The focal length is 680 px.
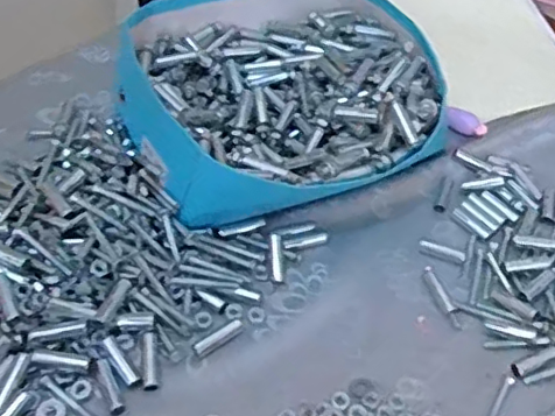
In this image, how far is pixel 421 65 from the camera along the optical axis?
61.0 cm

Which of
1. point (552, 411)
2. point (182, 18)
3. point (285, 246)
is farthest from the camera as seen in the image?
point (182, 18)

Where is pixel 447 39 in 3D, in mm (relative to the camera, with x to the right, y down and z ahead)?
(209, -208, 798)

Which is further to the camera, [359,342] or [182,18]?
[182,18]

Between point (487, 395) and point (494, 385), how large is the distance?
1.0cm

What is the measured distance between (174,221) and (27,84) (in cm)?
26.0

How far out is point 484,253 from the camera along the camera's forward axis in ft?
1.884

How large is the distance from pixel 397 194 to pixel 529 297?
14.4cm

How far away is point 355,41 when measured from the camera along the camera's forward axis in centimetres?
66.2

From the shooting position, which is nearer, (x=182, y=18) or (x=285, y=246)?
(x=285, y=246)

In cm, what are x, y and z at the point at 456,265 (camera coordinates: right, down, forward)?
(15.1, 4.6, 56.8)

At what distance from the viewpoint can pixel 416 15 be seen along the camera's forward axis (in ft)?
2.629

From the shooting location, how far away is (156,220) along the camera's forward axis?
0.552m

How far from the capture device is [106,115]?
659 millimetres

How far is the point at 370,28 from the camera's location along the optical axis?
0.673 m

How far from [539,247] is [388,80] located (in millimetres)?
194

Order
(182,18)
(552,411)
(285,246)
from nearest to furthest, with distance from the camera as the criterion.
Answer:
(552,411)
(285,246)
(182,18)

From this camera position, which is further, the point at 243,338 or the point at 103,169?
the point at 103,169

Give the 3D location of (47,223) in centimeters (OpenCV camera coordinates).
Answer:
(-17.7, 0.9, 54.1)

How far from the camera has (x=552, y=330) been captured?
20.68 inches

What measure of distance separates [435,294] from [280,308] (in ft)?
0.413

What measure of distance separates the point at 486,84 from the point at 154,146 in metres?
0.412

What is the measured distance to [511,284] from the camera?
55.4cm
